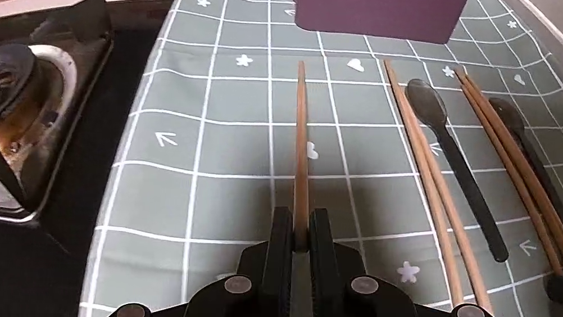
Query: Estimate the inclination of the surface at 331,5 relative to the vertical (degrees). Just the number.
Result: 1
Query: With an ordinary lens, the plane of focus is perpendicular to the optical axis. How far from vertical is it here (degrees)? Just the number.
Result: 53
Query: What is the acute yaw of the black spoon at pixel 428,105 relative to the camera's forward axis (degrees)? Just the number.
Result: 16
